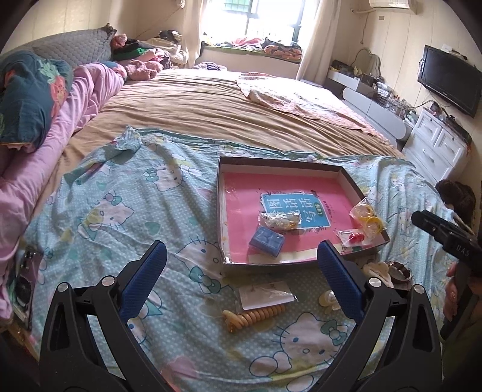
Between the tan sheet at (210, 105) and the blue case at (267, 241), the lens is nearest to the blue case.
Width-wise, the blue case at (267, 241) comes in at 4 cm.
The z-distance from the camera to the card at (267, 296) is 20 cm.
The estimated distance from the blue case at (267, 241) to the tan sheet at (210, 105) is 60 cm.
